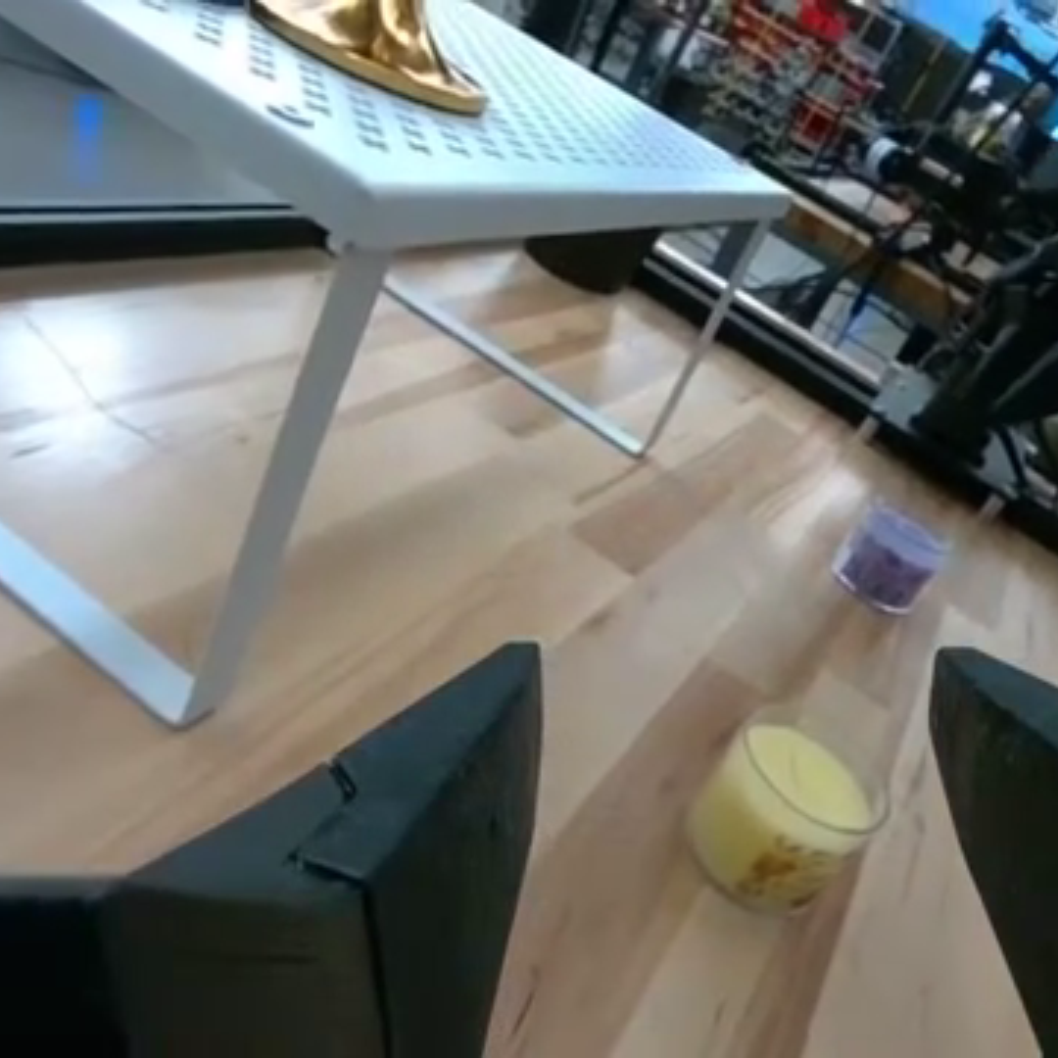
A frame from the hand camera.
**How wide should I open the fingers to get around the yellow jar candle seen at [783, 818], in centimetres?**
5 centimetres

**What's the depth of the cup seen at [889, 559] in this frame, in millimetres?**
505 millimetres

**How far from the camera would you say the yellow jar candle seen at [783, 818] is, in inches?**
11 inches

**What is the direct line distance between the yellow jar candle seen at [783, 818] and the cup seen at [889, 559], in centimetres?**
25 centimetres

